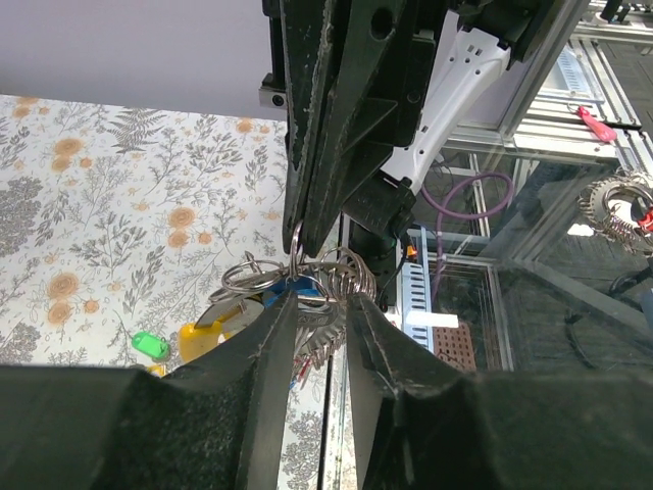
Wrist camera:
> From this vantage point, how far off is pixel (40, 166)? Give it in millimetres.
Approximately 645 mm
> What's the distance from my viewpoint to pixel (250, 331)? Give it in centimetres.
Approximately 10.1 cm
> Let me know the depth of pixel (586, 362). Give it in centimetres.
Approximately 51.6 cm
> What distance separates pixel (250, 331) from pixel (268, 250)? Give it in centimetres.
Approximately 48.6 cm
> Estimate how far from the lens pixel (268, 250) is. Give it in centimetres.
Approximately 58.1 cm
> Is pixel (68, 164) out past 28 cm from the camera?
Yes
